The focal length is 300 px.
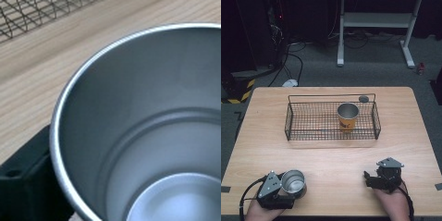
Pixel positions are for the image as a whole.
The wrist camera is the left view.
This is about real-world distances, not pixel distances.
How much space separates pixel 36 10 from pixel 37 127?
13.8 cm

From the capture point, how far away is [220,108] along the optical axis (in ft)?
0.321

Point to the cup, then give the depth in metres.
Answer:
(213, 151), 0.111 metres

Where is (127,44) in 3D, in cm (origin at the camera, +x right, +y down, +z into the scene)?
(0.5, -1.9, 8.5)

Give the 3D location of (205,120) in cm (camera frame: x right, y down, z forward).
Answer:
(3.4, 0.3, 10.2)

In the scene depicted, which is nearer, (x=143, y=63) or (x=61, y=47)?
(x=143, y=63)

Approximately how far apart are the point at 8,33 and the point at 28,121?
0.102 m

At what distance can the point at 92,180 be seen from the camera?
8.8 centimetres

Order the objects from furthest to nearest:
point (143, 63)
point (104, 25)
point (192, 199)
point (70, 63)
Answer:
point (104, 25)
point (70, 63)
point (192, 199)
point (143, 63)

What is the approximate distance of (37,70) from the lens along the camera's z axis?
0.227 metres

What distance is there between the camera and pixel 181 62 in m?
0.092

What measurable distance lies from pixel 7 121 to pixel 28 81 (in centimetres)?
3.6

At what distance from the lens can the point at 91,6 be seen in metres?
0.283

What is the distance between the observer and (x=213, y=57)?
8.9cm

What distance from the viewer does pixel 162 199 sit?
11.9 cm

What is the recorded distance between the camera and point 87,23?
26.3 centimetres

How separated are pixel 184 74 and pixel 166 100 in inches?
0.43

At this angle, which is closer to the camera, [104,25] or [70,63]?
[70,63]
